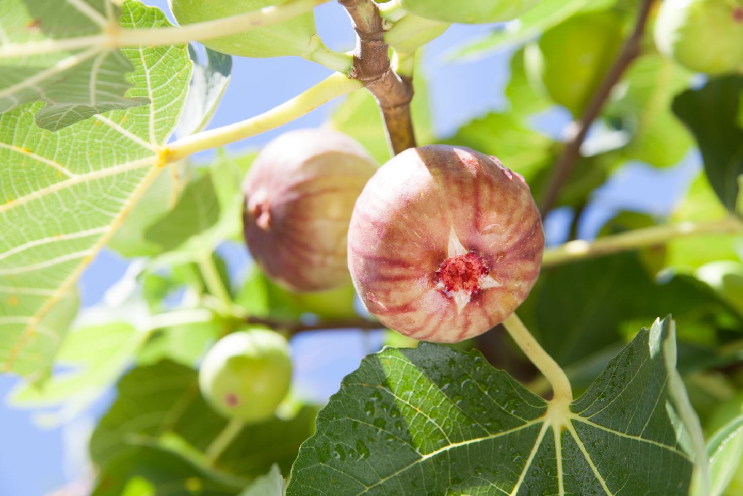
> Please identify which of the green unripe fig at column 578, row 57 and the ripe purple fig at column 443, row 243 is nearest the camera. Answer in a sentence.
Depth-wise, of the green unripe fig at column 578, row 57 and the ripe purple fig at column 443, row 243, the nearer is the ripe purple fig.
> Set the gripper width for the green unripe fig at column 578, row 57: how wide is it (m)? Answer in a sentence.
The green unripe fig at column 578, row 57 has a width of 0.043 m.
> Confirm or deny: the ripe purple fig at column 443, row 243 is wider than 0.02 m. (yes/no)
Yes.
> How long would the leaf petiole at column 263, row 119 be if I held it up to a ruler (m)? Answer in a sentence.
Judging from the image, the leaf petiole at column 263, row 119 is about 0.052 m long.
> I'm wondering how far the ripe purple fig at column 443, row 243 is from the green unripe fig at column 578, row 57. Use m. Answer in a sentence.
The 3D distance between the green unripe fig at column 578, row 57 and the ripe purple fig at column 443, row 243 comes to 0.194 m.
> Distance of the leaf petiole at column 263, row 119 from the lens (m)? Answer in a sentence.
Looking through the camera, the leaf petiole at column 263, row 119 is about 0.205 m away.
